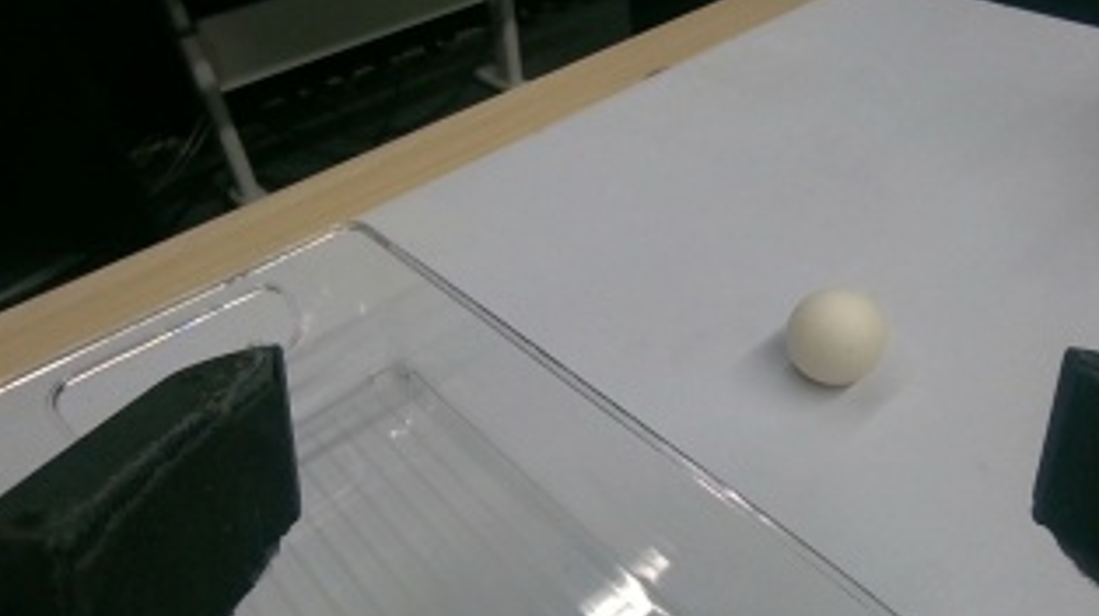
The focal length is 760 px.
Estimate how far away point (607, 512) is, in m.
0.281
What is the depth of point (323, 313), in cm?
30.4
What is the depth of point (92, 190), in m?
1.293
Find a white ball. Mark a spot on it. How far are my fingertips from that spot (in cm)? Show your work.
Where the fingertips would meet: at (667, 365), depth ~ 11.2 cm
White ball: at (838, 327), depth ~ 29.9 cm
Forward = object depth - fingertip depth = 29.9 - 11.2 = 18.7 cm
Right of the fingertips ~ 8.5 cm
Down from the fingertips ~ -0.4 cm
Total distance = sqrt(forward**2 + right**2 + down**2) = sqrt(18.7**2 + 8.5**2 + (-0.4)**2) = 20.5 cm
